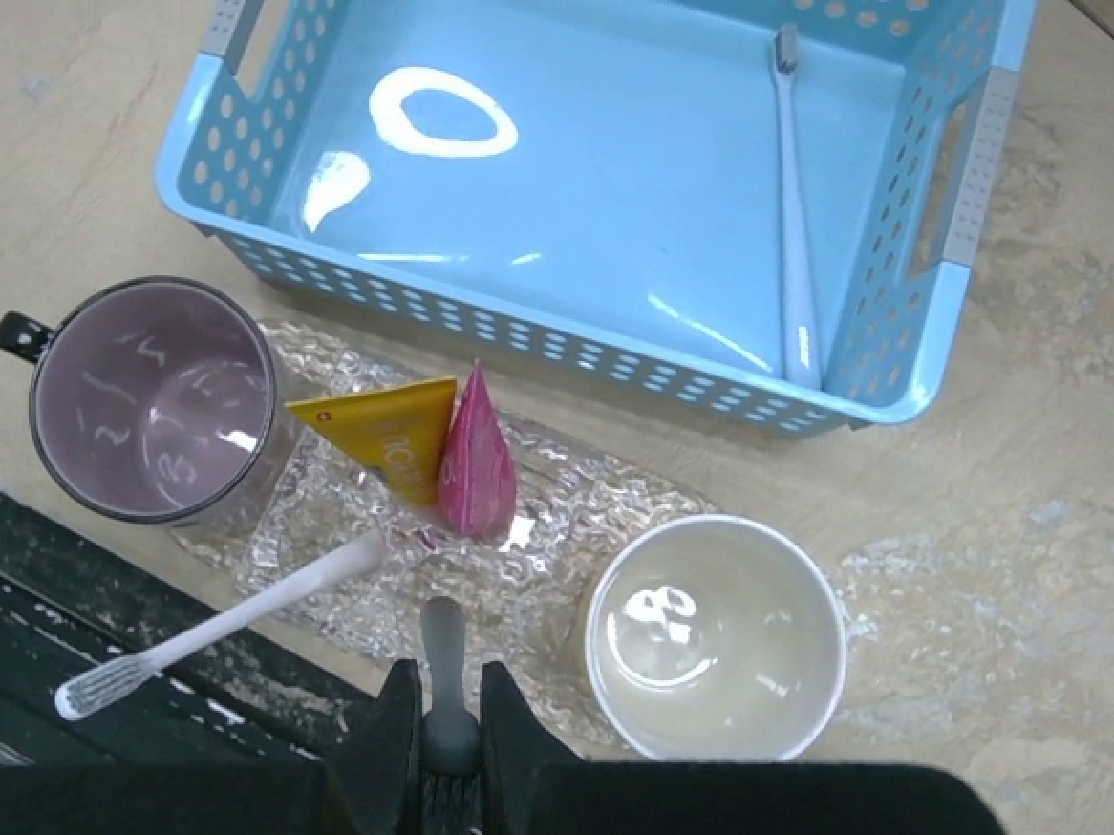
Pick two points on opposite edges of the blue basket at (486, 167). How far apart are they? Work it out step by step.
Actual span ≈ 28.9 cm
Edges: (188, 217), (983, 217)
Span in the image = 983 - 188 = 795 px
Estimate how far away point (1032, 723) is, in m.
0.35
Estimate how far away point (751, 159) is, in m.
0.39
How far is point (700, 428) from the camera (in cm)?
37.2
